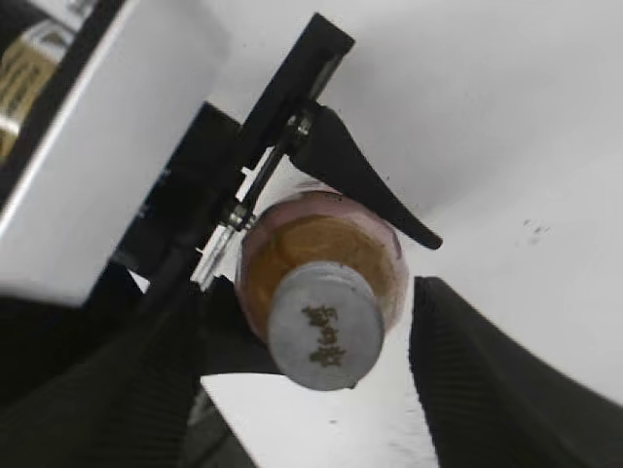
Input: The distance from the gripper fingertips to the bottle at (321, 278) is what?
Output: 0.010 m
